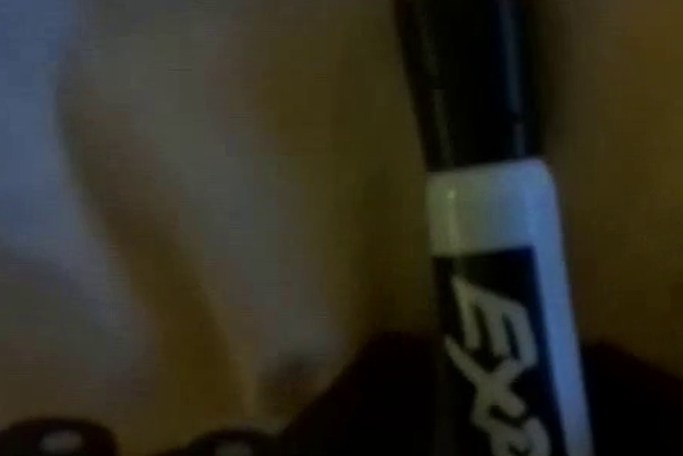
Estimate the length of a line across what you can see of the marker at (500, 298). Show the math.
Real span: about 1.5 cm
Opposite edges: (440, 307), (567, 289)
Span in the image = sqrt((567 - 440)^2 + (307 - 289)^2) = 128 px
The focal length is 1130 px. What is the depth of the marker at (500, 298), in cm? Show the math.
Distance = focal length * real span / span in the image = 1130 * 1.5 / 128 = 13.2 cm
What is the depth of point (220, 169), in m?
0.145
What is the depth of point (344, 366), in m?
0.147
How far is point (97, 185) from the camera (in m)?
0.146
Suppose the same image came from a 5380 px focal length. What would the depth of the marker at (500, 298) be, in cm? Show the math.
Distance = focal length * real span / span in the image = 5380 * 1.5 / 128 = 63.0 cm
